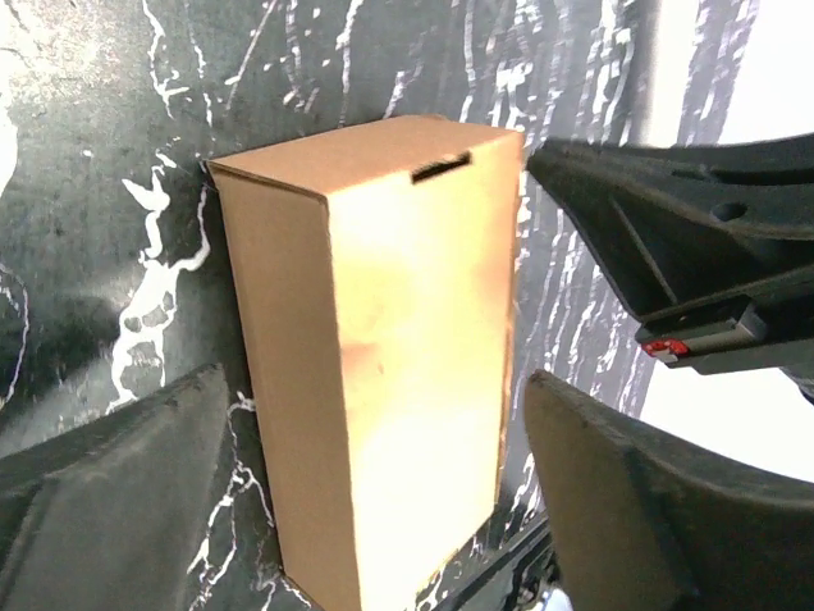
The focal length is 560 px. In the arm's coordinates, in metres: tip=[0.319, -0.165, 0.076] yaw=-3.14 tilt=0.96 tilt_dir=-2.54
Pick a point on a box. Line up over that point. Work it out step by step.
Box: at (374, 359)
Spot straight below the gripper: (334, 362)
Error right in the picture ≈ 0.010 m
Error up in the picture ≈ -0.001 m
Picture right, in the arm's axes = (cos(yaw), sin(yaw)) = (cos(-3.14), sin(-3.14)) = (-1.000, -0.002)
Picture up, in the arm's axes = (-sin(yaw), cos(yaw)) = (0.002, -1.000)
Move = error right * picture right + error up * picture up = 0.010 * (-1.000, -0.002) + (-0.001) * (0.002, -1.000) = (-0.010, 0.001) m
Goal = tip + move = (0.319, -0.165) + (-0.010, 0.001) = (0.309, -0.164) m
Distance to move = sqrt((-0.010)^2 + 0.001^2) = 0.010 m
Already lined up (within 0.02 m)? 0.010 < 0.02, so yes
